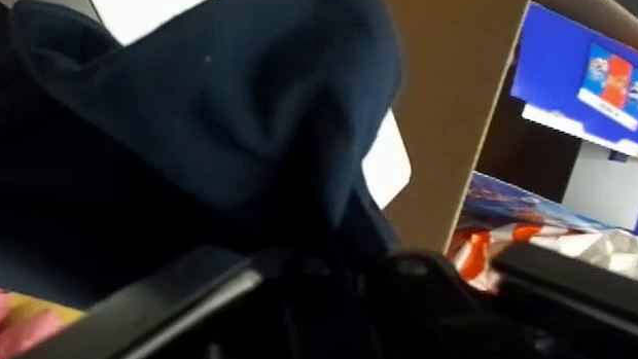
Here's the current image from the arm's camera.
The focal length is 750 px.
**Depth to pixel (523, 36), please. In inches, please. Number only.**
24.3

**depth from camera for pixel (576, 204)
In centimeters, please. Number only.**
75.9

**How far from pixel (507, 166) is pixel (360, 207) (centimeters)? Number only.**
68.9

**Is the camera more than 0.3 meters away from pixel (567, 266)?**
no

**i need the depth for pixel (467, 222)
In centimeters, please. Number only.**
77.0

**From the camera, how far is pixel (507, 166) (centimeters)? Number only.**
82.0

